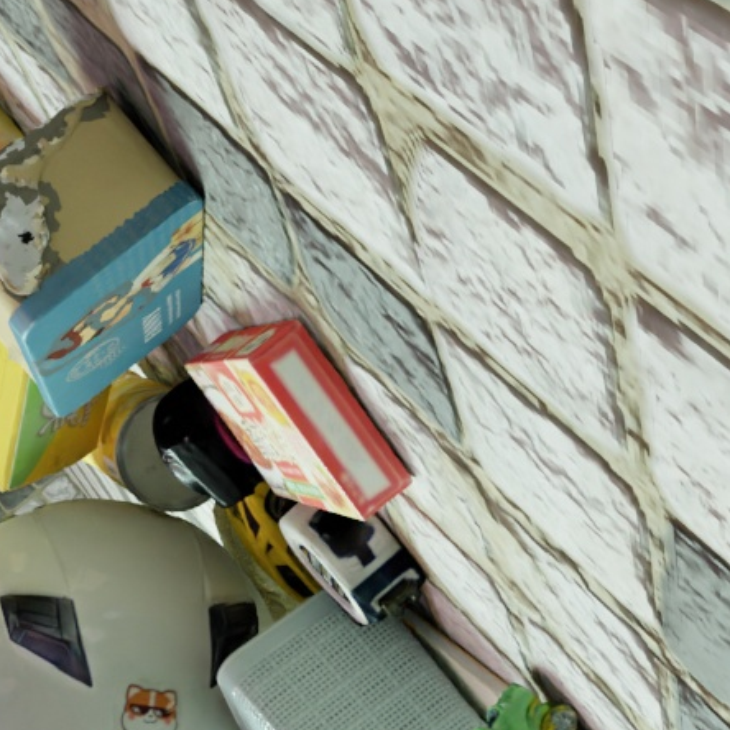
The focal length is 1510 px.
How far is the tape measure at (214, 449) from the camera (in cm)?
71.2
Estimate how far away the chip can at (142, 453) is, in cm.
94.5
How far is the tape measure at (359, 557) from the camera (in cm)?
68.2
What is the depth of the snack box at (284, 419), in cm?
61.5
